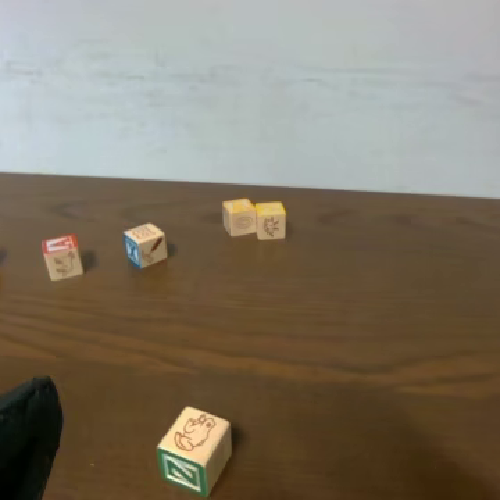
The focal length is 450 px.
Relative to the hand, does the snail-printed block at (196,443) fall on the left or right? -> left
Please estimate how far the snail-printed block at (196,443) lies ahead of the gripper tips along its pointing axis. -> 10.5 cm
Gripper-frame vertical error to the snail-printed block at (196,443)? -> 12.6 cm down
